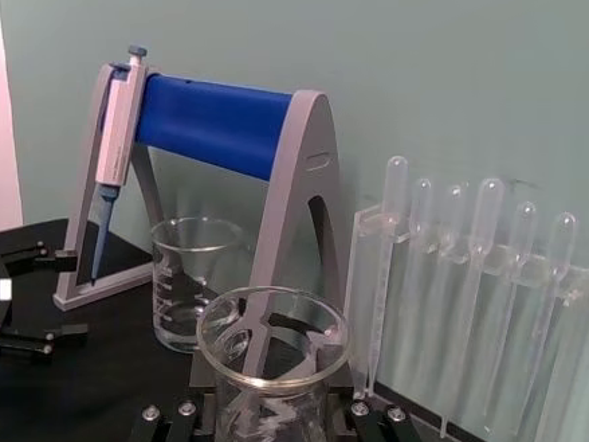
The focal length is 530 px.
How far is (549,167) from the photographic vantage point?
371 millimetres

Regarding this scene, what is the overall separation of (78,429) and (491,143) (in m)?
0.387

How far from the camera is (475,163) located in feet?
1.331

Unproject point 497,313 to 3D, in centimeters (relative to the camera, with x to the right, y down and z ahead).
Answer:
(15.0, 6.9, 41.3)

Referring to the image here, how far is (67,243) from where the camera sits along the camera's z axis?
56.8 centimetres

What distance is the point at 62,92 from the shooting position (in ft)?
2.680

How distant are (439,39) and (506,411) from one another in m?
0.291

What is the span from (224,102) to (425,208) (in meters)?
0.183

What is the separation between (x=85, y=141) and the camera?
53.2 cm

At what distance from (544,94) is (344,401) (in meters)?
0.294

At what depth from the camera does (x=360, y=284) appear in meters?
0.427

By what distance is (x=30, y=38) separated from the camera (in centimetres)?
85.4

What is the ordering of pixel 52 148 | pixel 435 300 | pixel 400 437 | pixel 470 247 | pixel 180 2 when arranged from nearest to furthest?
pixel 400 437, pixel 470 247, pixel 435 300, pixel 180 2, pixel 52 148

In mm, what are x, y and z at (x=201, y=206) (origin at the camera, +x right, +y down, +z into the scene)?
(-114, -18, 641)

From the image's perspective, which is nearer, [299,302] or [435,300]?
[299,302]

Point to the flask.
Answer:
(273, 383)

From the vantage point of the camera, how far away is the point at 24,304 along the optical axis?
0.579 metres

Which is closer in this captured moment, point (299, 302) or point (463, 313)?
point (299, 302)
